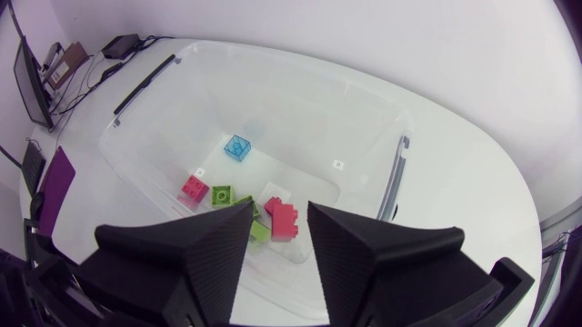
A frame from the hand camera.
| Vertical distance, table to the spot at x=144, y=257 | 0.262 m |
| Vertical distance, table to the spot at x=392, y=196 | 0.162 m |
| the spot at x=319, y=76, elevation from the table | 0.174 m |
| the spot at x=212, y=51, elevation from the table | 0.171 m |
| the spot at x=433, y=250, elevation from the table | 0.259 m |
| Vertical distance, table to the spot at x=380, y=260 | 0.257 m |
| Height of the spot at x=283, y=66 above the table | 0.171 m |
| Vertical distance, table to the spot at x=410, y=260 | 0.258 m |
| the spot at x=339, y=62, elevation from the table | 0.000 m |
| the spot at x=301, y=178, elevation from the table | 0.000 m |
